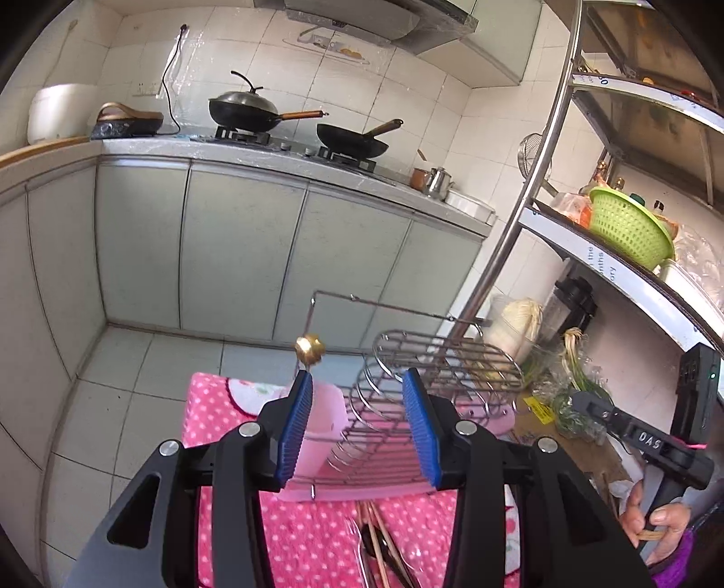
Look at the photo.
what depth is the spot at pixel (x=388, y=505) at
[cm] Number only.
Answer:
30.7
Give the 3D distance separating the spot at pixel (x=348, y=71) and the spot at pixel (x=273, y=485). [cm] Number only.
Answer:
154.3
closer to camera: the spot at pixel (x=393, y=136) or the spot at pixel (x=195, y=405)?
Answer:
spot at pixel (x=195, y=405)
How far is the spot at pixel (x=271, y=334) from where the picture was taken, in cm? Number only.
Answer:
110.3
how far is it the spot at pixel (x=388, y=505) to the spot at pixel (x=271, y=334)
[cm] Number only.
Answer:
90.5
